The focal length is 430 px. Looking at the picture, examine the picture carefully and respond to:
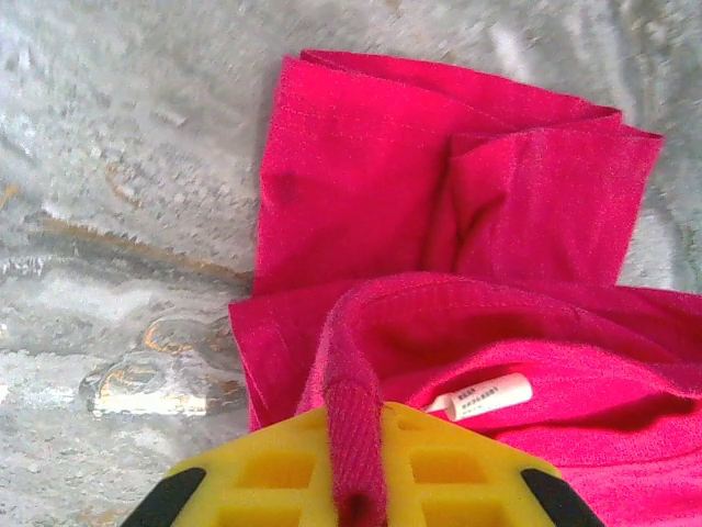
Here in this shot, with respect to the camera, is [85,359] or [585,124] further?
[585,124]

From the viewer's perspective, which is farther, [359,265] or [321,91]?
[359,265]

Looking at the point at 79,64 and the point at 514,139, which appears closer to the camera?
the point at 79,64

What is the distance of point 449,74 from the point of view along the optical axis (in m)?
0.180

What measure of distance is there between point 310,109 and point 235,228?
2.08 inches

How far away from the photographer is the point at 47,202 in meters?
0.136

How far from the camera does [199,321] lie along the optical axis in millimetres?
166

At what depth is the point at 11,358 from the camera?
5.67 inches

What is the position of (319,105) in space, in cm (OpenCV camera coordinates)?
(-1.4, -5.9, 16.1)

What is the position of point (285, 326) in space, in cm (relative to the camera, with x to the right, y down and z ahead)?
(-2.7, 2.4, 16.5)

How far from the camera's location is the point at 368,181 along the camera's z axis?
17.7 cm

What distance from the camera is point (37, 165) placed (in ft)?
0.435

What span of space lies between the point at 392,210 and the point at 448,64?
0.214 ft

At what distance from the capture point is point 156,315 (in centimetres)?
15.9

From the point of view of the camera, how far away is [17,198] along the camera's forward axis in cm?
13.3

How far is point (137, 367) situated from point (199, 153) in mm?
83

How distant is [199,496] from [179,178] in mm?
118

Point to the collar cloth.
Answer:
(353,417)
